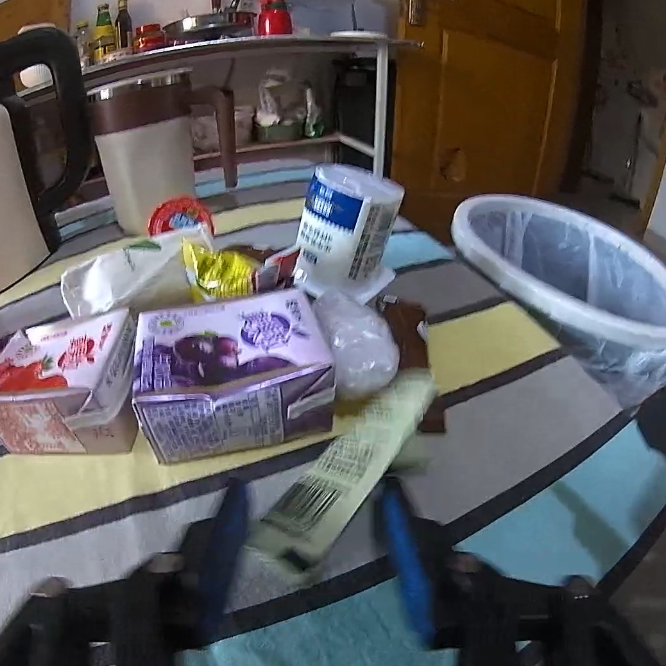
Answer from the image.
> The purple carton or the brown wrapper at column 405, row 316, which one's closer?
purple carton
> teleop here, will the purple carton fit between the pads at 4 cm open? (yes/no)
no
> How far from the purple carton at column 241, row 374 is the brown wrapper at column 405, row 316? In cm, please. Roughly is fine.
10
